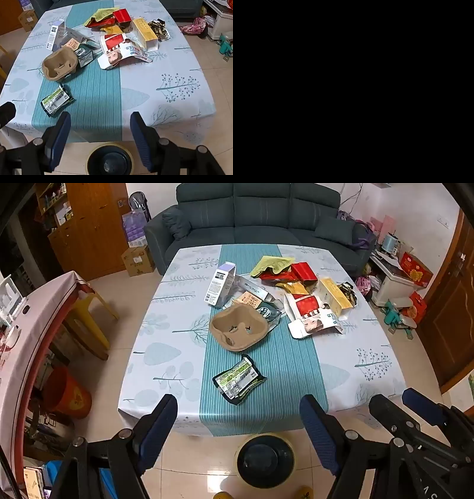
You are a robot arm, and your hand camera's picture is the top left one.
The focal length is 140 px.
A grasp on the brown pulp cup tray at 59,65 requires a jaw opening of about 4.0 inches.
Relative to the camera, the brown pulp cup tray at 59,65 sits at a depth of 16.0 inches.
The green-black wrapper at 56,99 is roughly 1.6 inches across.
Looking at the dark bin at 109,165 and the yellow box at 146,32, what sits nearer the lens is the yellow box.
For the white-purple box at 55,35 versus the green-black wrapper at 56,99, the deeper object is the white-purple box.
